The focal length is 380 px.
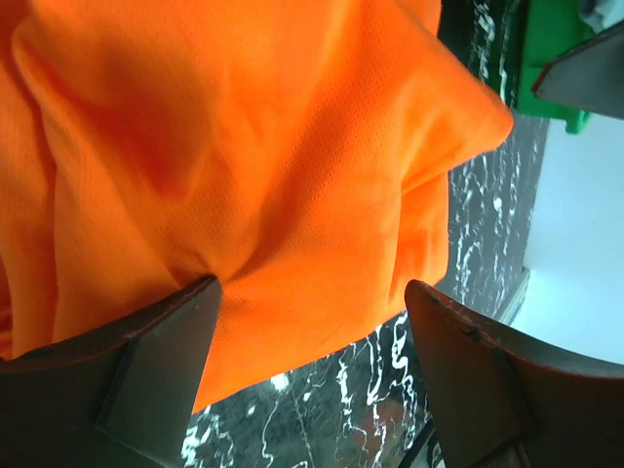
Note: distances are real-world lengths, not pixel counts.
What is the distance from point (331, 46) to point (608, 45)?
4.05 inches

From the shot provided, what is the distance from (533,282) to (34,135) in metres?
0.83

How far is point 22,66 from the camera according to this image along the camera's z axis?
92mm

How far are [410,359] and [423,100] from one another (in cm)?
28.3

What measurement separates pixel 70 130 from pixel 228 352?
0.10 m

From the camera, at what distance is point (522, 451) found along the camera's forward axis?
0.07m

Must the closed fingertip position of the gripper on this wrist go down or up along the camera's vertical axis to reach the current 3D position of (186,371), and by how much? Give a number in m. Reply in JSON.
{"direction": "down", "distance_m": 0.022}

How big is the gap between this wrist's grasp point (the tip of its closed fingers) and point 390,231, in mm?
44

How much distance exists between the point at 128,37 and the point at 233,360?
118 millimetres

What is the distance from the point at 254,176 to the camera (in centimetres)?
13.0

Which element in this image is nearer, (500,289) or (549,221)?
(500,289)

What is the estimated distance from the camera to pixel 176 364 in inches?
4.28

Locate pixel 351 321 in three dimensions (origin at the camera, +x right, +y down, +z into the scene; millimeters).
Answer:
(17, 38, 174)

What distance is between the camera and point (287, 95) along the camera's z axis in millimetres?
126

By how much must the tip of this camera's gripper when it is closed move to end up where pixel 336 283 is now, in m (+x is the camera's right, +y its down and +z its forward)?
(0.012, 0.000, 0.015)

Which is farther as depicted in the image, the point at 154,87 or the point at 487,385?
the point at 154,87

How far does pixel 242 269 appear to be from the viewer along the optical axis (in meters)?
0.14

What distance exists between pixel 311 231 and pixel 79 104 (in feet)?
0.27

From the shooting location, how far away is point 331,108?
0.13 m

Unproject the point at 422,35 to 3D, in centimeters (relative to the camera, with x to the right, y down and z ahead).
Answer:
(3.9, -7.2, 13.4)

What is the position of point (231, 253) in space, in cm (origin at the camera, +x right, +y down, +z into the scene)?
(-2.9, 0.5, 13.6)

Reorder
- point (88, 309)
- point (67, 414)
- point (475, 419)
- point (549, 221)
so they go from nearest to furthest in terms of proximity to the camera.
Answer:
1. point (67, 414)
2. point (475, 419)
3. point (88, 309)
4. point (549, 221)

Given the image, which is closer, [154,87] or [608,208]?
[154,87]

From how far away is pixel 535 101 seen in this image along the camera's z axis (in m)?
0.37

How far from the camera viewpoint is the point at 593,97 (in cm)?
15.1

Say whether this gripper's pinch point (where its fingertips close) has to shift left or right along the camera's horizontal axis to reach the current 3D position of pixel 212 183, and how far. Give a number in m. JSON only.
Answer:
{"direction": "left", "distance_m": 0.030}

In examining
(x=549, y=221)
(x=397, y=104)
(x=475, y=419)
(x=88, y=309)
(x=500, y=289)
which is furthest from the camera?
(x=549, y=221)
